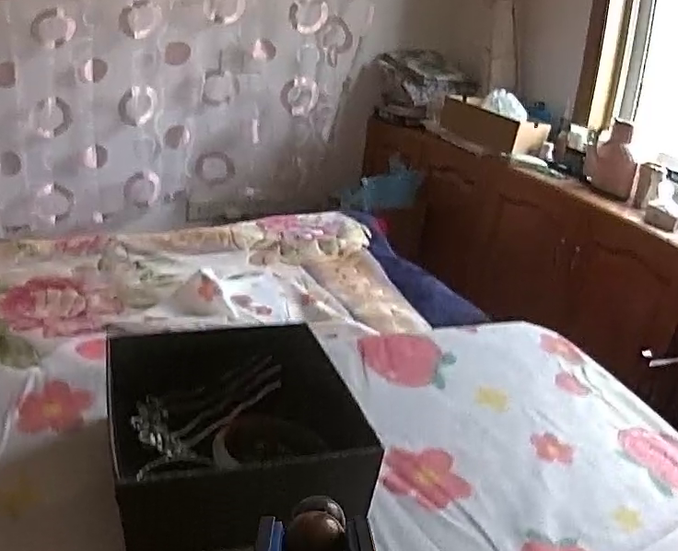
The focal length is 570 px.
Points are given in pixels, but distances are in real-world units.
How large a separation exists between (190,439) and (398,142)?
6.640 feet

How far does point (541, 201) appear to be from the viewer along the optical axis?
1.63 metres

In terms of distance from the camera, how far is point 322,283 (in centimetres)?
122.8

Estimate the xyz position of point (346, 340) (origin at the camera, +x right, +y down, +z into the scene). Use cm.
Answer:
(0.6, 5.3, 46.3)

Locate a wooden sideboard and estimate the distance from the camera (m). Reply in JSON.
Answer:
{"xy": [637, 244], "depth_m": 1.352}

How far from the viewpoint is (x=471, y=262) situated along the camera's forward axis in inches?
75.31

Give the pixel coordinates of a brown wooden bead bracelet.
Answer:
(313,548)

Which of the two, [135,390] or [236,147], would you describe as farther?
[236,147]

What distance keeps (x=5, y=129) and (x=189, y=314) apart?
4.062 feet

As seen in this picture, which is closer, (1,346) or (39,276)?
(1,346)

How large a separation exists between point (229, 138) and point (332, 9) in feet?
2.15

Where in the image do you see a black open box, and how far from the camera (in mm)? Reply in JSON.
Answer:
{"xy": [237, 447], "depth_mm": 309}

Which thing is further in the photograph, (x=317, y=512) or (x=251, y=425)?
(x=251, y=425)

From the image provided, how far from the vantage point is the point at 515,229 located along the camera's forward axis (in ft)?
5.70

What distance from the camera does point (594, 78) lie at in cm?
185.0

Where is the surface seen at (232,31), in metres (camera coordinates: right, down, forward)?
(-0.373, -0.914, 1.938)

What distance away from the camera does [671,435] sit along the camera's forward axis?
41.0cm

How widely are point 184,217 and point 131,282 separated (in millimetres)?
1066

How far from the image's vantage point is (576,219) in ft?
5.00

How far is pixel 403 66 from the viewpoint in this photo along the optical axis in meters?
2.22
